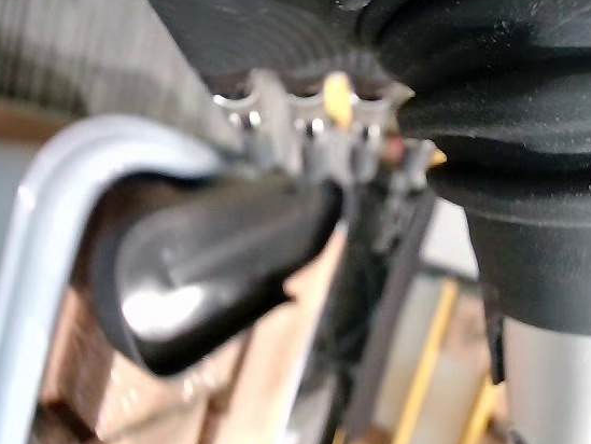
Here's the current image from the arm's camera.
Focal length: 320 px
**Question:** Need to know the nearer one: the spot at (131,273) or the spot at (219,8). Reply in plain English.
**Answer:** the spot at (219,8)

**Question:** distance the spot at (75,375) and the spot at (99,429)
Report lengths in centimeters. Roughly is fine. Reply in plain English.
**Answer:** I get 4 cm.

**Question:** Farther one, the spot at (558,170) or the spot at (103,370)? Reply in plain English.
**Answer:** The spot at (103,370).

